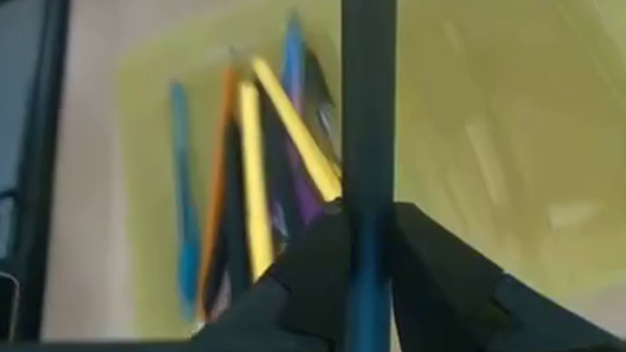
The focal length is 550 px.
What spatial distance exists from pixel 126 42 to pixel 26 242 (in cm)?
15.5

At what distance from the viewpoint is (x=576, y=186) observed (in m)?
0.261

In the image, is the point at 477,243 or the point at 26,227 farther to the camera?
the point at 26,227

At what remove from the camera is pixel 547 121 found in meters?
0.277

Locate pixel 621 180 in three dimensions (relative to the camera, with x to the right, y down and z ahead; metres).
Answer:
(0.148, 0.002, 0.256)

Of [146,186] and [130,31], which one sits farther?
[130,31]

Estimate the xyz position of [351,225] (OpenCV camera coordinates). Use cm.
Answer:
(0.7, 0.9, 10.0)

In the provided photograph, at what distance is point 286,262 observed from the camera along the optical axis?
78mm

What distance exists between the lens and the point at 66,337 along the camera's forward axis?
0.322 metres

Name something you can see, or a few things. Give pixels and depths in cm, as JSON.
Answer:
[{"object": "dark pen", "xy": [368, 42], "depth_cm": 9.1}]

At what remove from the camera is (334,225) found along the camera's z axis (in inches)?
3.61

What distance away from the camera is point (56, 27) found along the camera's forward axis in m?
0.422

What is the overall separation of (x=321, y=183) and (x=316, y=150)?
2.1cm

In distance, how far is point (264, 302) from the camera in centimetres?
6.7

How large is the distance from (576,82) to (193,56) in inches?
9.42

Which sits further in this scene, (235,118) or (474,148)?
(235,118)

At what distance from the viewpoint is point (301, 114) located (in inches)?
12.16

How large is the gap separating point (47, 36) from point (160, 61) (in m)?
0.114
